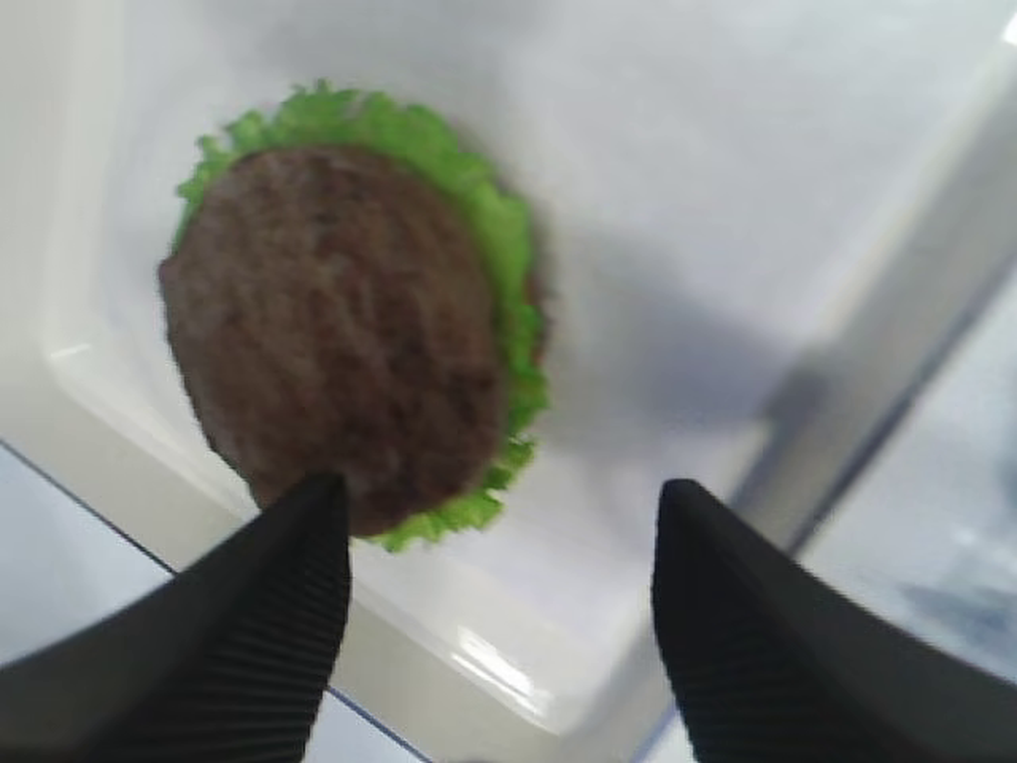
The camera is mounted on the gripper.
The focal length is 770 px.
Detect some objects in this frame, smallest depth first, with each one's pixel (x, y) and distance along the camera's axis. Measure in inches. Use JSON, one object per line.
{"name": "brown burger patty", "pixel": [328, 307], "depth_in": 6.0}
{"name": "white tray", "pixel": [715, 188], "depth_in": 6.4}
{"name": "green lettuce", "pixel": [413, 135], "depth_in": 6.8}

